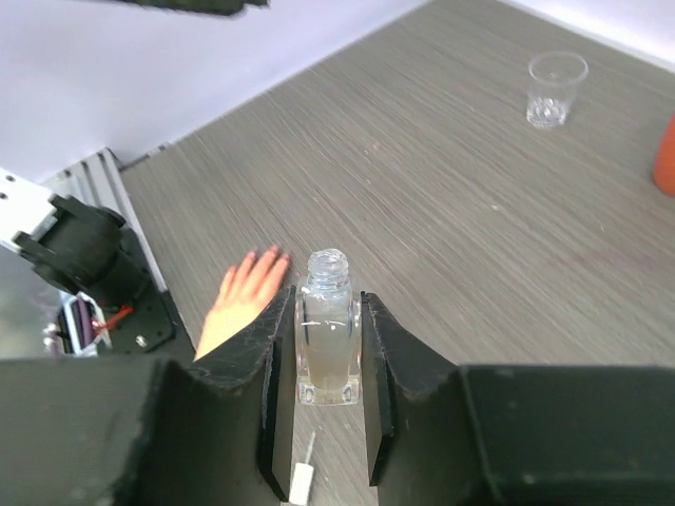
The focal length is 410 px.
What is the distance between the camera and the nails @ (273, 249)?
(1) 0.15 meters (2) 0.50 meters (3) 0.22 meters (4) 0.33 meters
2
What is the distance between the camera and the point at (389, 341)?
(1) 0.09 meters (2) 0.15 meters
1
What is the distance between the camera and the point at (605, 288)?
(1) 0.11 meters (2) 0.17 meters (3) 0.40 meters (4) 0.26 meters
3
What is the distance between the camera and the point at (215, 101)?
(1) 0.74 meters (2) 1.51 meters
1
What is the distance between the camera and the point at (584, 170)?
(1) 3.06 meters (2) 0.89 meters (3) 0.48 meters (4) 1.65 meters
3
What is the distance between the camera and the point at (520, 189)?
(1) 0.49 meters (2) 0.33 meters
1
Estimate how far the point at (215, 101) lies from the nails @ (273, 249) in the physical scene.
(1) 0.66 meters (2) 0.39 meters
2
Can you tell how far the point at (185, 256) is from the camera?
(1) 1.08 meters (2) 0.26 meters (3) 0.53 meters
3
